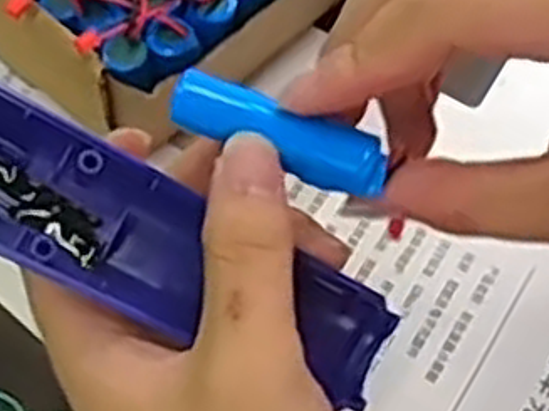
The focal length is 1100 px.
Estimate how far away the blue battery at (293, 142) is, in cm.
26.6
